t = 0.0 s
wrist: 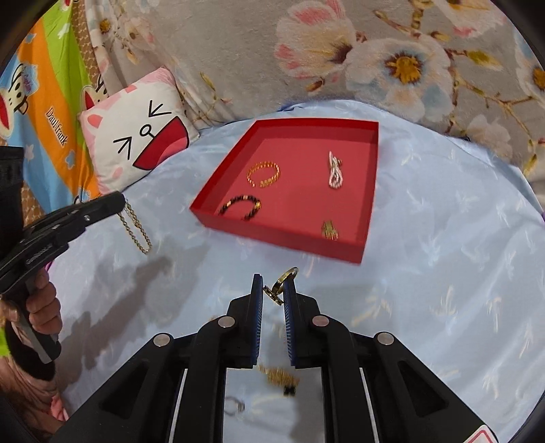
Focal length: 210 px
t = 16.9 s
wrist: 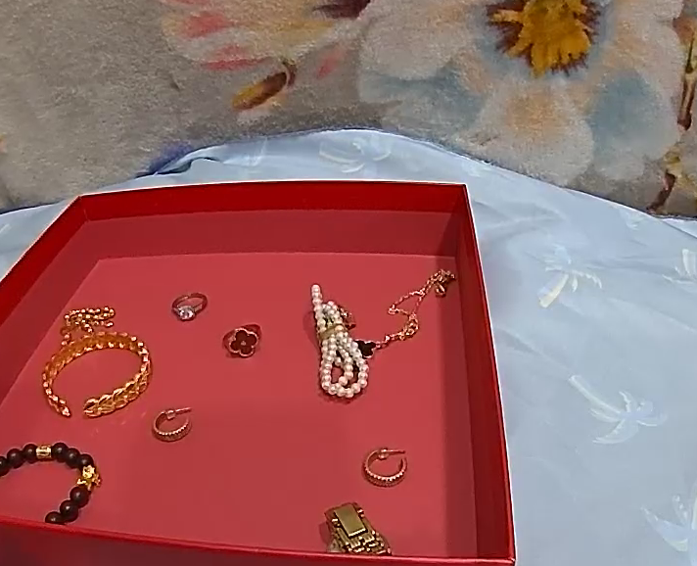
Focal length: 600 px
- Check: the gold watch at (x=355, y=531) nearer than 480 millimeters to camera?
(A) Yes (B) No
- (A) Yes
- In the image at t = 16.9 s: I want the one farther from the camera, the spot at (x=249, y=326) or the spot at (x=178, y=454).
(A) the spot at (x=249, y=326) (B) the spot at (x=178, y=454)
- (A) the spot at (x=249, y=326)
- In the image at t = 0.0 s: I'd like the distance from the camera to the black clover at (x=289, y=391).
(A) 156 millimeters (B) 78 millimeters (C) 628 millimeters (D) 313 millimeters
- (A) 156 millimeters
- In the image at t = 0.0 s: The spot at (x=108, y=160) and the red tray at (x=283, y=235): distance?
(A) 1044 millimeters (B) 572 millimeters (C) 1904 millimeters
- (B) 572 millimeters
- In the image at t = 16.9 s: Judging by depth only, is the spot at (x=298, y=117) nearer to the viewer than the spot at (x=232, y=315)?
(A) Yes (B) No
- (B) No
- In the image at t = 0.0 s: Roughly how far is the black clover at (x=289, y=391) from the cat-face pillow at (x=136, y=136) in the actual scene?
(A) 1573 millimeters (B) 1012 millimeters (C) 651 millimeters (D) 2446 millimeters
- (C) 651 millimeters
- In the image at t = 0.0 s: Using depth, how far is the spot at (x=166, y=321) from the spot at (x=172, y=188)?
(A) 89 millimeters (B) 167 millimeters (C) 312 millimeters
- (C) 312 millimeters
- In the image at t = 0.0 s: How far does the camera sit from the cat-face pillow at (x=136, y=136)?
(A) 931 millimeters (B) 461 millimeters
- (B) 461 millimeters
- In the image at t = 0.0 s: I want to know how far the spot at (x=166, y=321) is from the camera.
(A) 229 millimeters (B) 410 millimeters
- (A) 229 millimeters
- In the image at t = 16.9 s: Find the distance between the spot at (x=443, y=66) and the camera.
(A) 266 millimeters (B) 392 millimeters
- (B) 392 millimeters
